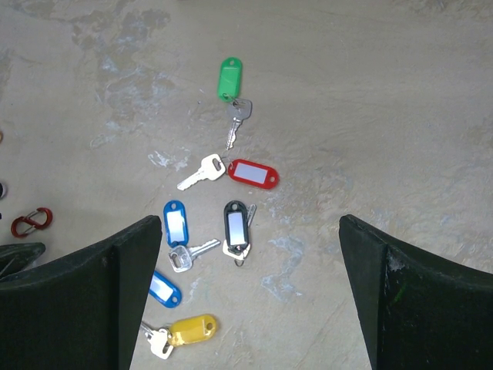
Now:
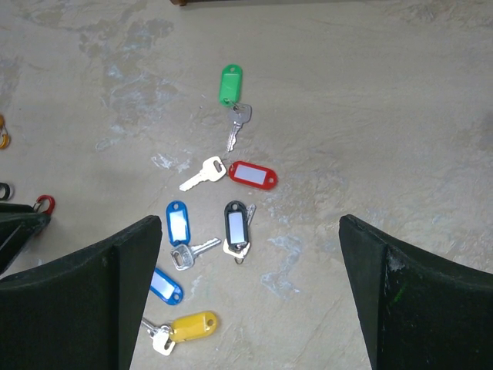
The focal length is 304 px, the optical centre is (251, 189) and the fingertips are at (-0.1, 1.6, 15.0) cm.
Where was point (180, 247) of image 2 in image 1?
[178, 248]
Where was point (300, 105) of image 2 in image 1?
[303, 100]
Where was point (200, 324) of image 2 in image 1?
[199, 327]
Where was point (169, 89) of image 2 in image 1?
[165, 83]
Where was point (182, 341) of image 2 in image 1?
[181, 344]
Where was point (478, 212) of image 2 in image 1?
[489, 213]
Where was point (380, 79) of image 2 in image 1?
[387, 72]
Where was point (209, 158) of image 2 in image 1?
[208, 156]
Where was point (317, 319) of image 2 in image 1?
[320, 323]
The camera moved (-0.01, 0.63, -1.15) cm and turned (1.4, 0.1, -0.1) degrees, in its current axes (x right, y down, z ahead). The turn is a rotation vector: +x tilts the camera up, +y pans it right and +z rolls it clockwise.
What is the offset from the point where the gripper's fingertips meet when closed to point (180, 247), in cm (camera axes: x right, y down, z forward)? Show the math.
Same point in image 1: (178, 248)
Lens distortion: small
Corrected for the turn = (178, 248) rotated by (-1.4, -0.1, 0.1) degrees = (177, 256)
Disparity in y = 256 - 247 = 9 px, too small to triangulate
Depth by eye ~ 30.6 cm
Right of the camera = (x - centre x) * depth / focal length = (180 - 251) * 30.6 / 304 = -7.1 cm
Down from the camera = (y - centre y) * depth / focal length = (247 - 189) * 30.6 / 304 = 5.8 cm
From the fingertips = (right, down, depth) - fingertips = (-7.1, 5.8, 30.6) - (-0.1, 1.6, 15.0) = (-7.0, 4.2, 15.6) cm
If I closed now, would that point be between the fingertips? no
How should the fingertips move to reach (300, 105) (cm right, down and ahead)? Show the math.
Same point in image 1: (303, 100)
Lens distortion: small
Corrected for the turn = (303, 100) rotated by (-1.4, -0.1, 0.1) degrees = (302, 108)
Disparity in y = 108 - 105 = 3 px, too small to triangulate
Depth by eye ~ 30.6 cm
Right of the camera = (x - centre x) * depth / focal length = (300 - 251) * 30.6 / 304 = 4.9 cm
Down from the camera = (y - centre y) * depth / focal length = (105 - 189) * 30.6 / 304 = -8.5 cm
From the fingertips = (right, down, depth) - fingertips = (4.9, -8.5, 30.6) - (-0.1, 1.6, 15.0) = (5.0, -10.1, 15.6) cm
If I closed now, would that point be between the fingertips? no
